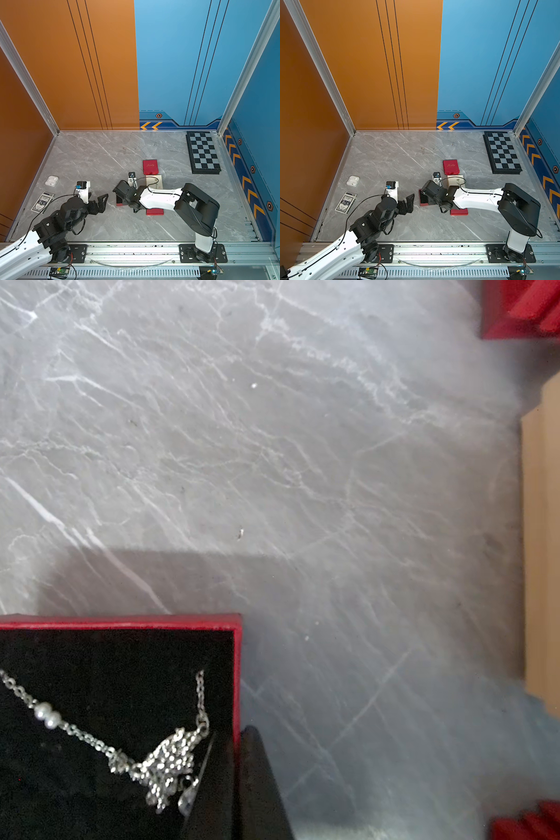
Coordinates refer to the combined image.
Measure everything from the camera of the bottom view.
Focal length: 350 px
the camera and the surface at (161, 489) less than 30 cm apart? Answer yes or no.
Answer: yes
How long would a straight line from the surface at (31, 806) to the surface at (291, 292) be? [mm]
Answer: approx. 192 mm
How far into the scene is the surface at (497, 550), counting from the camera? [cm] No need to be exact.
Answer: approx. 13 cm
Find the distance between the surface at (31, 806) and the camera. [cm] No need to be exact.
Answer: approx. 11 cm
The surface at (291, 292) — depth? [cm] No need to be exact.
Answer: approx. 13 cm
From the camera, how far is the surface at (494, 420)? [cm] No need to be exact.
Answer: approx. 13 cm
